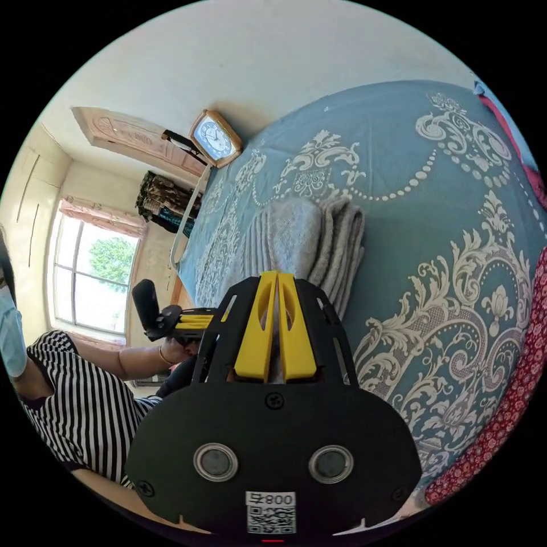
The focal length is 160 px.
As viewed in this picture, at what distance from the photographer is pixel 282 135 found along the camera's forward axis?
0.46 m

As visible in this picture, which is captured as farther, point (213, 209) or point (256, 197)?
point (213, 209)

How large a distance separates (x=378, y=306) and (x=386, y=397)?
12.4 centimetres

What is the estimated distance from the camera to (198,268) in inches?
28.30

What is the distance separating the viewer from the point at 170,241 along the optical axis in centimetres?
254.7

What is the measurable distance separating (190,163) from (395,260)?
6.671 ft

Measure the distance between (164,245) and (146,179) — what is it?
1.29m

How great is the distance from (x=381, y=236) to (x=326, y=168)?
0.21m

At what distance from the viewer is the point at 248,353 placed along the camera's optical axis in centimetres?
6.5

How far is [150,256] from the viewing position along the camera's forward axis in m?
2.41

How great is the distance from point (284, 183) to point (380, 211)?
0.28 metres

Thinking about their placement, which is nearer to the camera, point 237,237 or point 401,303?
point 401,303

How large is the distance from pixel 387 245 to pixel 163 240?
10.629 ft

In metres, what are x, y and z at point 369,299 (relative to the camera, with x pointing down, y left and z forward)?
(0.030, -0.129, 0.196)

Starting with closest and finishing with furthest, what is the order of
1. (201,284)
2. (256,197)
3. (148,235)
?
(256,197), (201,284), (148,235)

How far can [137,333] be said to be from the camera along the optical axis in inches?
99.54

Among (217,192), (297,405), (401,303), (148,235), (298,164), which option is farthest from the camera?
(148,235)

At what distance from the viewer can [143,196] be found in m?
1.53

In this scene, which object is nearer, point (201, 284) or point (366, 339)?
point (366, 339)

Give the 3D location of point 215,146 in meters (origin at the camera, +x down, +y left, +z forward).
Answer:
(-0.825, 0.381, 0.767)

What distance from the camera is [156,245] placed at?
2.41 metres

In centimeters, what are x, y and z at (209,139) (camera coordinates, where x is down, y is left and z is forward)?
(-86.0, 41.3, 72.7)

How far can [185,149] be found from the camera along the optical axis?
2.956 feet
